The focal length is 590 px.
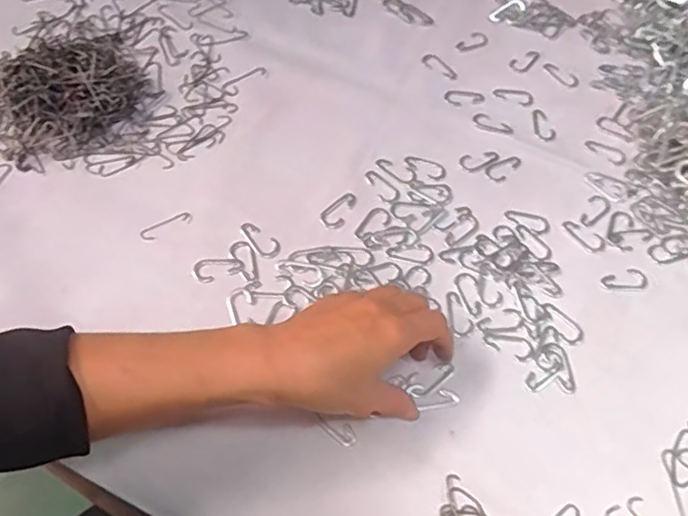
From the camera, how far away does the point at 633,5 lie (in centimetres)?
60.8

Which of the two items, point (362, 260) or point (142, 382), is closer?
point (142, 382)

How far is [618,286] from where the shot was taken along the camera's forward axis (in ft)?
1.50

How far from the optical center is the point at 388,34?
0.58 metres

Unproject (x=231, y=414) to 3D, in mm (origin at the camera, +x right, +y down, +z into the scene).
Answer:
(-72, 101, 381)

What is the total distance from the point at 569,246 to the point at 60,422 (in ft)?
1.24

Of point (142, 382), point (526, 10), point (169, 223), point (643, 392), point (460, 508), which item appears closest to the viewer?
point (142, 382)

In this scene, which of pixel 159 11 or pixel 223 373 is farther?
pixel 159 11

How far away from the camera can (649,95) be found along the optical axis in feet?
1.82

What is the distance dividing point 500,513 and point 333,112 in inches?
13.55

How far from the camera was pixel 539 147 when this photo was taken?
52.1cm

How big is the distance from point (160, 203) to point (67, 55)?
0.15 m

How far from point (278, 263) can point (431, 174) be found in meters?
0.15

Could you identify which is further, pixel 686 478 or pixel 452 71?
pixel 452 71

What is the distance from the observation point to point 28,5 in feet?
1.87

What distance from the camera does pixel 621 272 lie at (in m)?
0.46

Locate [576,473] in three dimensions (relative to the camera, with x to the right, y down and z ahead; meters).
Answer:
(0.153, 0.141, 0.385)

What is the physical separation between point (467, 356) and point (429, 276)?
6.8 centimetres

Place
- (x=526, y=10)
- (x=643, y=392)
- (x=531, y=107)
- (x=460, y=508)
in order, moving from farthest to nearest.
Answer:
(x=526, y=10) > (x=531, y=107) > (x=643, y=392) > (x=460, y=508)

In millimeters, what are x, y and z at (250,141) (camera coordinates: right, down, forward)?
(-80, -99, 503)

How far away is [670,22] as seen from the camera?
58.4cm

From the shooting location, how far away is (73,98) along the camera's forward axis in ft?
1.57

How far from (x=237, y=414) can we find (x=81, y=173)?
0.24 metres
